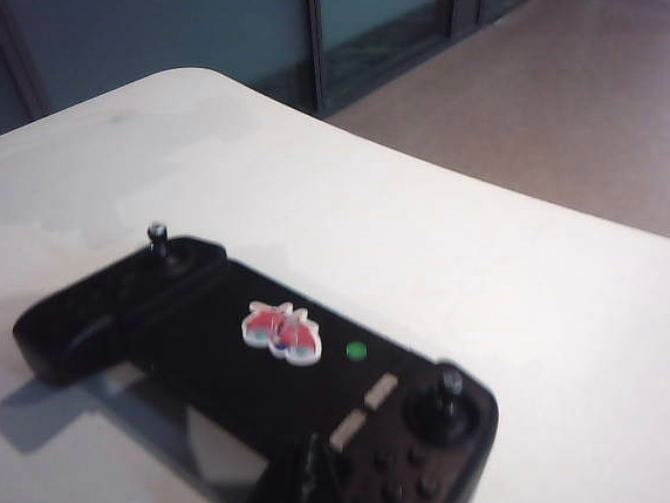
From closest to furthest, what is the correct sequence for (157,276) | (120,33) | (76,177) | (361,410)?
(361,410), (157,276), (76,177), (120,33)

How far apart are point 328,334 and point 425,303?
0.257 ft

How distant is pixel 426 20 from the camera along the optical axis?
245.8cm

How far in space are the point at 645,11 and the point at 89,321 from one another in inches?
139.49

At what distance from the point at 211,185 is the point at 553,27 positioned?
291.7cm

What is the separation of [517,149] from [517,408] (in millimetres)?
1790

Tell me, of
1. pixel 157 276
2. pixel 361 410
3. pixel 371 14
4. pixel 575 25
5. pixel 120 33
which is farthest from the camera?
pixel 575 25

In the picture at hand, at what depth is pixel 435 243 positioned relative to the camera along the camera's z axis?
34.9 centimetres

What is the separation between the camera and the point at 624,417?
0.805 ft

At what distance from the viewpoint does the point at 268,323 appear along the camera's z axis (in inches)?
10.22

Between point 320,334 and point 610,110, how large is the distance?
220.8 centimetres

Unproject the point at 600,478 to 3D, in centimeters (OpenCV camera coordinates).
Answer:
(11.3, 9.7, 22.4)

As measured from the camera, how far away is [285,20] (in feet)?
5.922

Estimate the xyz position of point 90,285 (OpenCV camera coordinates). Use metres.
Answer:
(-0.122, 0.017, 0.272)

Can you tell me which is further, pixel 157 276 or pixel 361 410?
pixel 157 276

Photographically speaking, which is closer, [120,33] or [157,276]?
[157,276]

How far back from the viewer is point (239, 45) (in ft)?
5.604

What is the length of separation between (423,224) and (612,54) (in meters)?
2.630

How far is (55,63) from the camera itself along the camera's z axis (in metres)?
1.310

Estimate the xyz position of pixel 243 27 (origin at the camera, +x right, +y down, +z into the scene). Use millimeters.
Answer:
(-286, -699, 1690)

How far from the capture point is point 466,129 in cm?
202.3

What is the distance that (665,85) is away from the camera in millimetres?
2225

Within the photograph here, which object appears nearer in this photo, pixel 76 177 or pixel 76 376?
pixel 76 376
